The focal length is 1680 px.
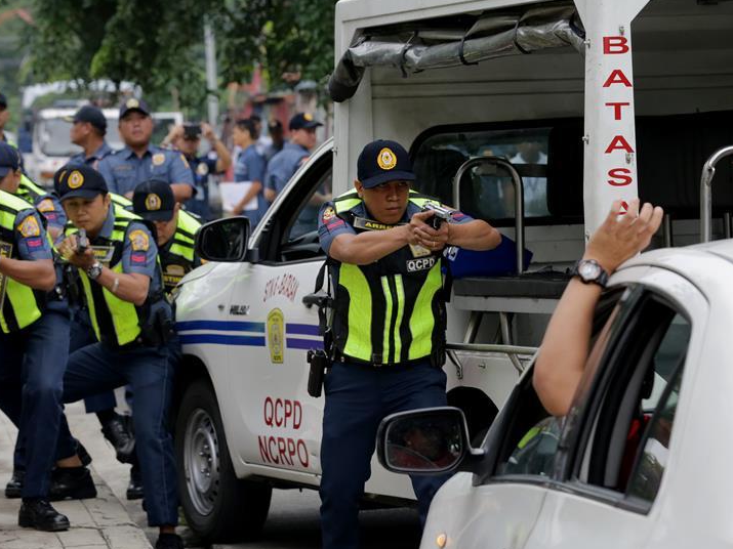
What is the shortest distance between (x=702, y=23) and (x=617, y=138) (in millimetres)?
2287

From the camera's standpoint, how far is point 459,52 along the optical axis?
639 cm

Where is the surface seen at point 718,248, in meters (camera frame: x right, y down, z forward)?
(0.67, -0.05, 3.21)

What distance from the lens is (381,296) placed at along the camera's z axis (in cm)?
623

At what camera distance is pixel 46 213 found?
8.78 m

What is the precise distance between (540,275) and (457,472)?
240cm

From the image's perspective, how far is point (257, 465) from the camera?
25.0 feet

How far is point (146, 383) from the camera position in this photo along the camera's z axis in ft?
25.3

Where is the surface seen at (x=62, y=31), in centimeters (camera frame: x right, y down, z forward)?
(-291, -233, 1604)

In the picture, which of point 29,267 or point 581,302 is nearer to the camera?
point 581,302

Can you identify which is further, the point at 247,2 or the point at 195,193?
the point at 247,2

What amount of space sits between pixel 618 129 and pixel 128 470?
5.46 meters

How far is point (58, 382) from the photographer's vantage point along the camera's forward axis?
807cm

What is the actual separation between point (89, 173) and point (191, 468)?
1.60m

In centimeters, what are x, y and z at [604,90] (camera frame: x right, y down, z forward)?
(78, -60, 551)

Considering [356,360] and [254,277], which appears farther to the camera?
[254,277]

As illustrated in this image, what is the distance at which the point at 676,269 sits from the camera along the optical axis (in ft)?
10.1

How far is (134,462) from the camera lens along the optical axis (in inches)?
359

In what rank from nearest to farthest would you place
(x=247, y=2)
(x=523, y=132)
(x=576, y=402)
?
1. (x=576, y=402)
2. (x=523, y=132)
3. (x=247, y=2)

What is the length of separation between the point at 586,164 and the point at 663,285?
8.33 feet

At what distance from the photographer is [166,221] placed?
892 cm

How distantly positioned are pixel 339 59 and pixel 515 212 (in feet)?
3.13

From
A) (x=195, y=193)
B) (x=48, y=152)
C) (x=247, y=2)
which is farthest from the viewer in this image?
(x=48, y=152)
